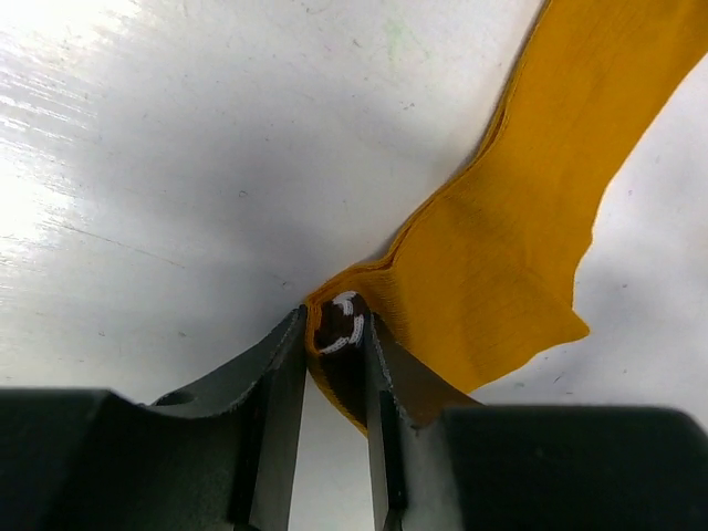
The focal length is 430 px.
How far back from the lens is the point at (151, 81)? A rough figure will do. Tell me briefly.
Somewhere near 4 inches.
Which of the two, the point at (670, 201) or the point at (416, 34), is further from the camera? Answer in a sentence.
I think the point at (670, 201).
Is the point at (334, 219) less than 3 inches from the camera?
nope
How far are the point at (21, 349) and the point at (334, 219) from each other? A rough figure will do. Tell me briefly.
Roughly 4 inches in a straight line.
Estimate the camera's range to the point at (21, 349). A rough figure will do. Answer in a sentence.
It's 5 inches away.
